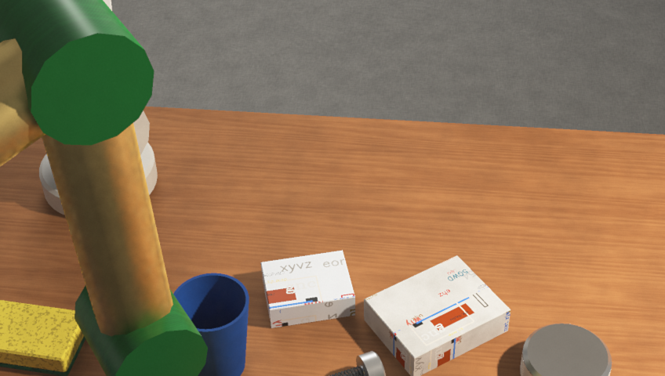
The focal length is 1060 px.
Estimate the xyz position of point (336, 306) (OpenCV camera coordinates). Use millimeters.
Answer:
(4, 123, 1099)

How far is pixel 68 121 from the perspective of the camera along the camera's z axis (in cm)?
66.4

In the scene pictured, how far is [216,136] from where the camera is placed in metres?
1.34

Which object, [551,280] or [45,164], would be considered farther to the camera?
[45,164]

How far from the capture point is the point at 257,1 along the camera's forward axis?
3021 mm

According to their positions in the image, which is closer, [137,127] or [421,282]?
[421,282]

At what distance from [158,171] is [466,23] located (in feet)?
5.80

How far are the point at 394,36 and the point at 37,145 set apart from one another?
166.4 centimetres

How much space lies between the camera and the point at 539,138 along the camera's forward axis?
1.33 meters

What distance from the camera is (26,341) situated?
41.83 inches

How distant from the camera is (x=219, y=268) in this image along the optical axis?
3.842 feet

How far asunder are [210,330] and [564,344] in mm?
343

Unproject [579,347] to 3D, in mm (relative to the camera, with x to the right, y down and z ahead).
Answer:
(240, 155, 1030)

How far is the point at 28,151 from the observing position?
1.33 metres

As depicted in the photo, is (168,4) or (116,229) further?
(168,4)

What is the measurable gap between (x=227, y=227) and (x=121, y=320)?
0.41 metres

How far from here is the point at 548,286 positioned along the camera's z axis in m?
1.14

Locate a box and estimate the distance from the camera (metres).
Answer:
(436, 316), 1.067 metres
